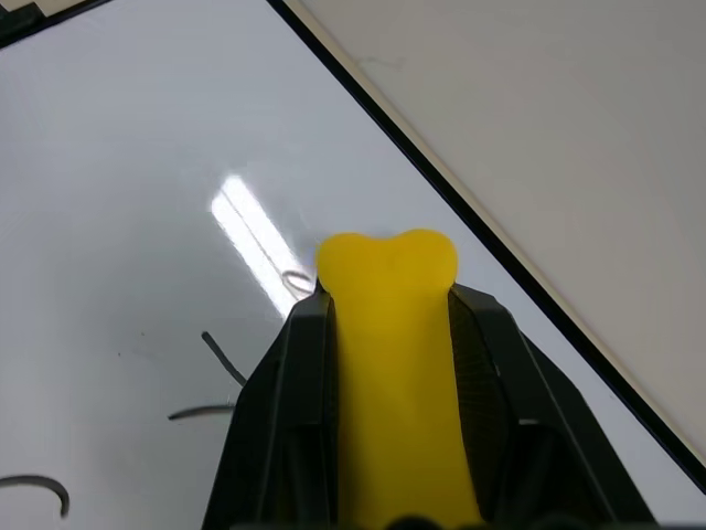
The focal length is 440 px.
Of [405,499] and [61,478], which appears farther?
[61,478]

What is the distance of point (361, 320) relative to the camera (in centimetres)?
9.3

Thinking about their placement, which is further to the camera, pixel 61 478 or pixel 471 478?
pixel 61 478

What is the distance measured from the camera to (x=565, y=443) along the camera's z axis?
6.1 cm

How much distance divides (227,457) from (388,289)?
0.165 ft

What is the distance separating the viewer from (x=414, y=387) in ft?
0.288

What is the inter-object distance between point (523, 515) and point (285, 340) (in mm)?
47

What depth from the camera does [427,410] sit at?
0.281 ft

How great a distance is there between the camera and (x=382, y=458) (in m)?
0.082

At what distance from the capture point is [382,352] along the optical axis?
0.297 feet

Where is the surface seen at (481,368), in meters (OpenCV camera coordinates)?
(0.022, 0.017, 0.072)

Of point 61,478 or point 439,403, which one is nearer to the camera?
point 439,403

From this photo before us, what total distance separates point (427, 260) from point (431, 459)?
4.3cm

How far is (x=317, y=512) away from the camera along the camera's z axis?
6.7 cm

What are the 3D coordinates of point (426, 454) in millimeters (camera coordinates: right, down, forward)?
(15, 36, 82)

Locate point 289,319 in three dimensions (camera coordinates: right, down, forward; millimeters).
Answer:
(-11, 10, 83)

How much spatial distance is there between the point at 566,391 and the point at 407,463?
0.032 m

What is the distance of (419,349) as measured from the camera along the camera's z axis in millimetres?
91

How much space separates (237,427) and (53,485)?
92 mm

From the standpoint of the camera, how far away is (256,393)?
0.068 meters
